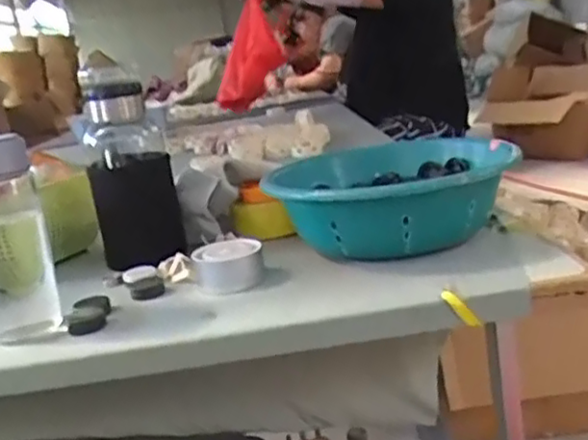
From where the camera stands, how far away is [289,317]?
0.55 m

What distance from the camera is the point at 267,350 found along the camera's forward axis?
54.9 cm

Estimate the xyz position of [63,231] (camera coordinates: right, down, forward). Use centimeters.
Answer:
(-28.9, 1.5, 83.2)

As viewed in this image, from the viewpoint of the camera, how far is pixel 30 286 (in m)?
0.59

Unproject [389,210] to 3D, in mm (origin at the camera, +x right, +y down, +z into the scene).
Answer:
(86, -9, 597)

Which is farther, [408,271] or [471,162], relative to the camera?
[471,162]

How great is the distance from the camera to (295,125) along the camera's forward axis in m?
1.72

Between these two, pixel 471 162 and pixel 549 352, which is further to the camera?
pixel 549 352

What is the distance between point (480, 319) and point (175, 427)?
0.35m

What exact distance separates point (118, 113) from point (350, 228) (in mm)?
302

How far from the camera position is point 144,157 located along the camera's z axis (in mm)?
745

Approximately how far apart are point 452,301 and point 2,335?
15.39 inches

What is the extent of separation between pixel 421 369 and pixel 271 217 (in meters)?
0.25

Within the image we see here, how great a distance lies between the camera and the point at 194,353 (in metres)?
0.54

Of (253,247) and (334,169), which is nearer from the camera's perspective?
(253,247)

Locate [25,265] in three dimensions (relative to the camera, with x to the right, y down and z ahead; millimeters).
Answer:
(-234, 39, 579)

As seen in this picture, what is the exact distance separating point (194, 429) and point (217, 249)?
199 mm

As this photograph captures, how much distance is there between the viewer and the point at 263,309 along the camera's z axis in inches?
22.45

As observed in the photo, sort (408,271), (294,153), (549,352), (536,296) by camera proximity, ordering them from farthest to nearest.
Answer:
(549,352), (294,153), (408,271), (536,296)

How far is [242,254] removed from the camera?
0.64 m

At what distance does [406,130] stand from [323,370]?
57.53 inches

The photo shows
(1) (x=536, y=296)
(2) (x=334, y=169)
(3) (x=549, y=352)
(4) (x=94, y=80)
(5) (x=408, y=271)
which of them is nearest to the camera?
(1) (x=536, y=296)

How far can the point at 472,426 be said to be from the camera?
1.36 metres
